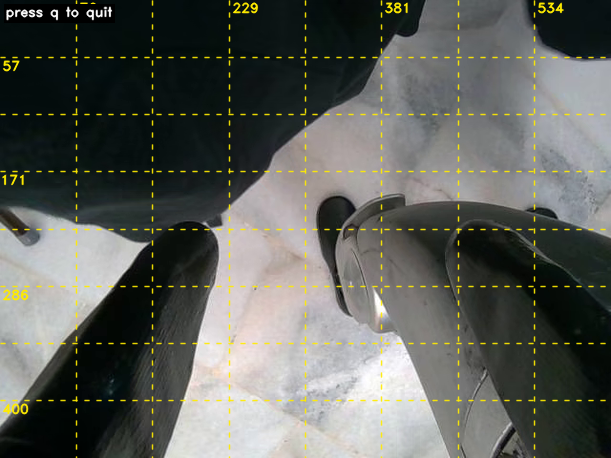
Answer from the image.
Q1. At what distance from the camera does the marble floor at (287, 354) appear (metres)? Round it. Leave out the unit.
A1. 0.63

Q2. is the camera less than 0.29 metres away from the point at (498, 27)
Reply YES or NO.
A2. NO

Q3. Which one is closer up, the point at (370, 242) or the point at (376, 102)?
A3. point at (370, 242)

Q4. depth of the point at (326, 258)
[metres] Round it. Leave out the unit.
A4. 0.61

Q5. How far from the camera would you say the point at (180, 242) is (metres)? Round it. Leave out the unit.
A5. 0.08

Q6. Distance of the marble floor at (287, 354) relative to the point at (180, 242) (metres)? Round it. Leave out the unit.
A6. 0.59

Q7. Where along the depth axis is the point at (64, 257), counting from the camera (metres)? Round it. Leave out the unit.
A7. 0.62

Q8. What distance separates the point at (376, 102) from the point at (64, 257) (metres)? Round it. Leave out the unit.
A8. 0.56

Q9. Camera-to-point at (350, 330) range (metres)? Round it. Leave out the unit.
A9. 0.63

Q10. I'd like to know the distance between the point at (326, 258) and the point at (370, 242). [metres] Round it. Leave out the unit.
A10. 0.35

